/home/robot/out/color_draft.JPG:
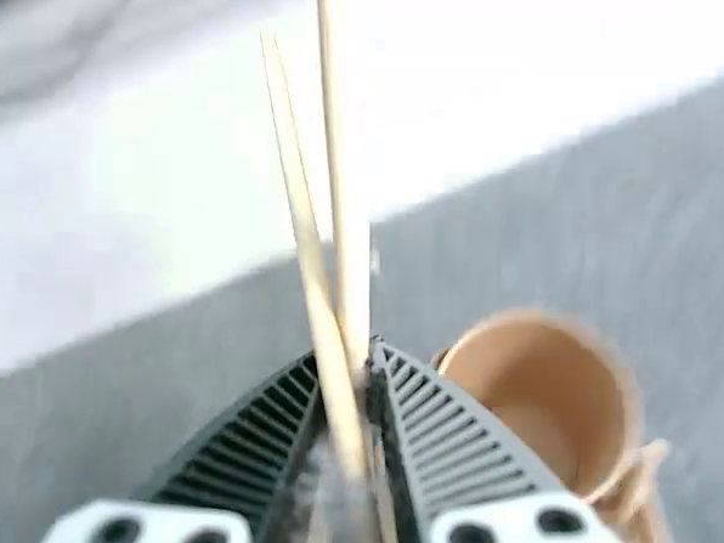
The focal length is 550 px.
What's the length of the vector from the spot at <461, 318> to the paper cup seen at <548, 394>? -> 182 millimetres.
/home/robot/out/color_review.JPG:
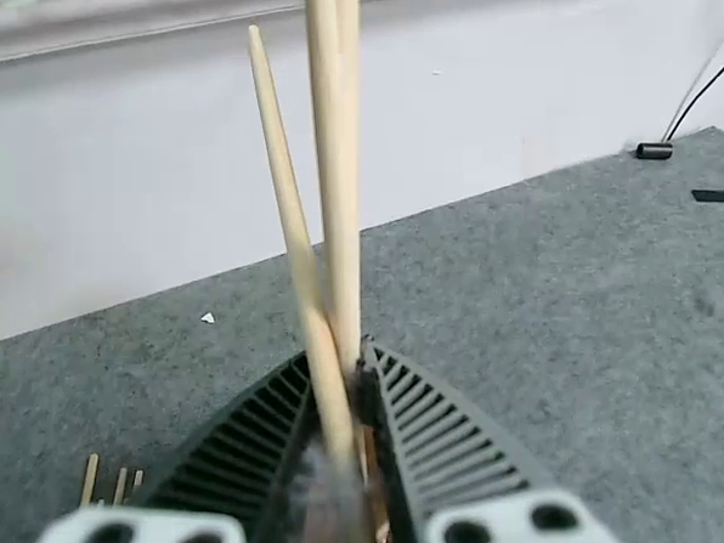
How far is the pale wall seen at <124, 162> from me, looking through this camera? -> 391 millimetres.
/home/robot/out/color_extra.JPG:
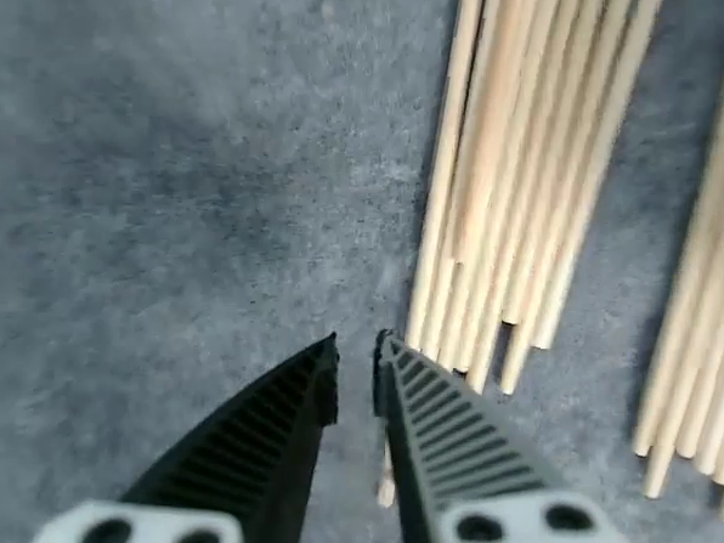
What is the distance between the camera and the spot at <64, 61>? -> 194 millimetres.
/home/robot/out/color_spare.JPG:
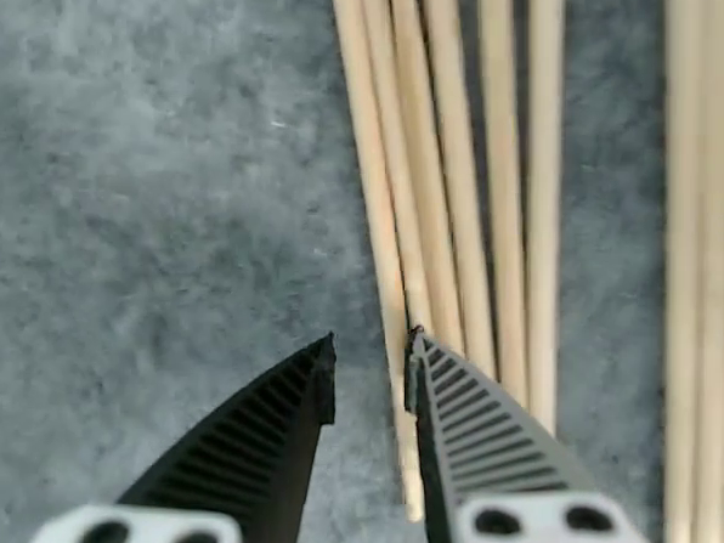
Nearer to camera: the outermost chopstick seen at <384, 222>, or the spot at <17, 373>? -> The outermost chopstick seen at <384, 222>.
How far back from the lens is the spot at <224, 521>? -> 74 millimetres.
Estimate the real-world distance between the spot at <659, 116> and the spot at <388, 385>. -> 81 millimetres.
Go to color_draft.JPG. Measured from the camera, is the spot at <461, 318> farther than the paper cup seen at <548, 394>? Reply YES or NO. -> YES.
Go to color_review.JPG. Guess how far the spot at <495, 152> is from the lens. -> 536 millimetres.
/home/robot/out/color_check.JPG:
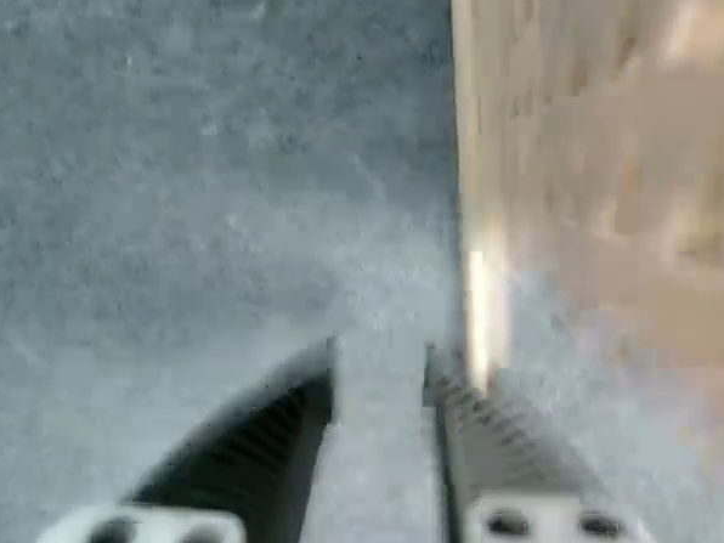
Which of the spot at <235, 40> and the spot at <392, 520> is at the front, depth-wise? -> The spot at <235, 40>.
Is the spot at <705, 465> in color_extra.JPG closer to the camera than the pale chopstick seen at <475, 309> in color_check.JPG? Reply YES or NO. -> NO.
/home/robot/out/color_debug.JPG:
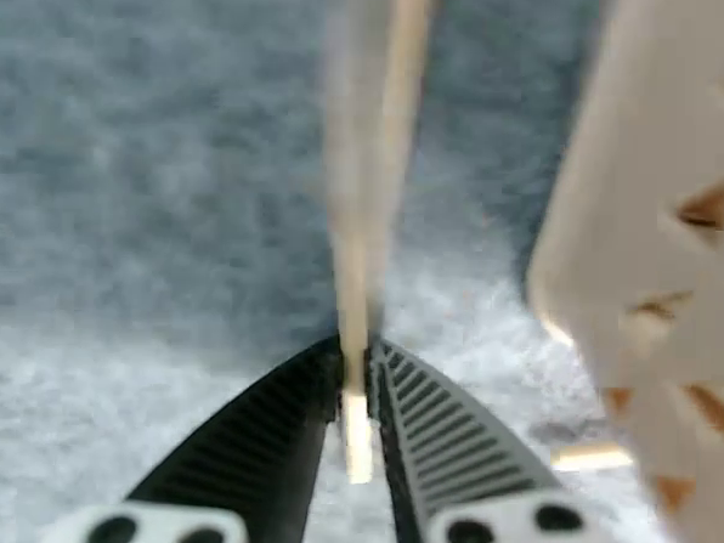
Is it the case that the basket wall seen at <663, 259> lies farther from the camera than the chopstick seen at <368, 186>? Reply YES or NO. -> NO.
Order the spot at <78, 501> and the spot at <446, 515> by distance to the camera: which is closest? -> The spot at <446, 515>.
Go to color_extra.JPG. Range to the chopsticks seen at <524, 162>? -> 165 millimetres.
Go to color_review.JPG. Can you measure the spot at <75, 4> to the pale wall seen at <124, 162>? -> 123 millimetres.
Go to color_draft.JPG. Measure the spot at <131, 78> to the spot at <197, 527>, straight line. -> 331 millimetres.
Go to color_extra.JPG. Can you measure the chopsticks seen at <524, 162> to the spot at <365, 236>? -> 54 millimetres.
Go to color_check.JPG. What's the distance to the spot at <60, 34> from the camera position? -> 113 millimetres.
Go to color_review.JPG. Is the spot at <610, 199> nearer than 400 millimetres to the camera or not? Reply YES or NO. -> NO.
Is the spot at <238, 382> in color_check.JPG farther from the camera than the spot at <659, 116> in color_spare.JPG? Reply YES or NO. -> YES.
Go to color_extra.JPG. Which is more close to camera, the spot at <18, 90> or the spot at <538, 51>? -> The spot at <538, 51>.
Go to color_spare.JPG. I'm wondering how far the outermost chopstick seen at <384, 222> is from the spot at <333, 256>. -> 14 millimetres.
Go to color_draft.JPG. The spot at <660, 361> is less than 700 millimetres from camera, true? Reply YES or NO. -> YES.
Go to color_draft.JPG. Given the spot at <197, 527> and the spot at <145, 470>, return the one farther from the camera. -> The spot at <145, 470>.
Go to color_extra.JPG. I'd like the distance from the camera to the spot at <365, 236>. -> 179 millimetres.
